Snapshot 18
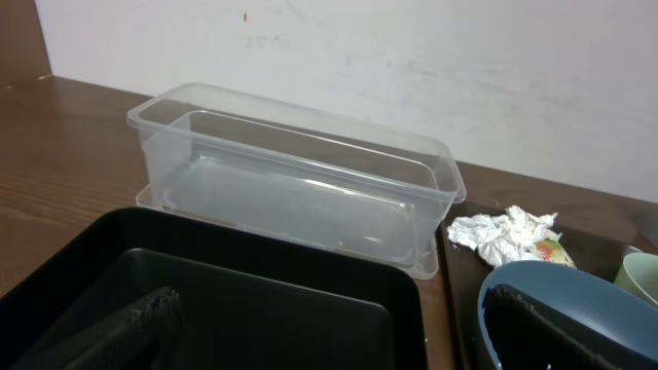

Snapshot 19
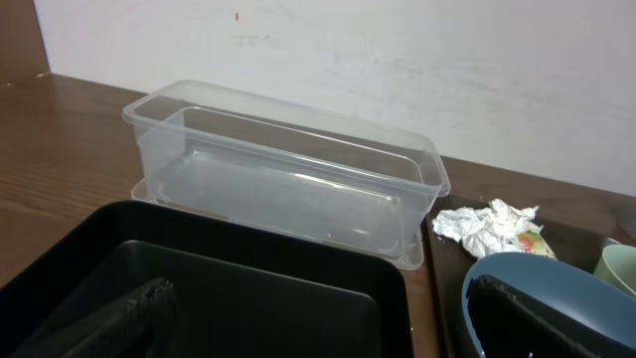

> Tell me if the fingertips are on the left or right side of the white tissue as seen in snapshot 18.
left
